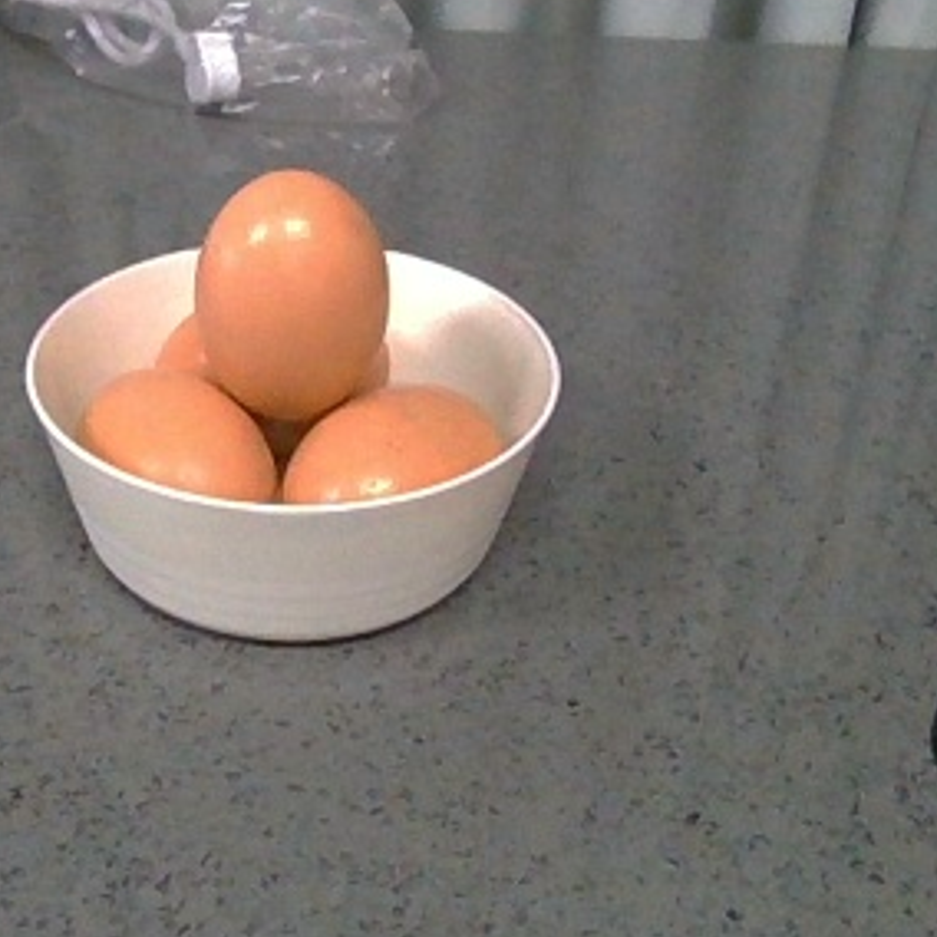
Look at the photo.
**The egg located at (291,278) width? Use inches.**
Close to 1.6 inches.

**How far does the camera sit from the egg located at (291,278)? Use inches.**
I'd estimate 11.0 inches.

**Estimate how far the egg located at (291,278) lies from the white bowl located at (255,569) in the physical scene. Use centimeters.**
Approximately 6.2 centimeters.

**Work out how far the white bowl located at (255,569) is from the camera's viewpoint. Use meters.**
The white bowl located at (255,569) sits about 0.263 meters away.

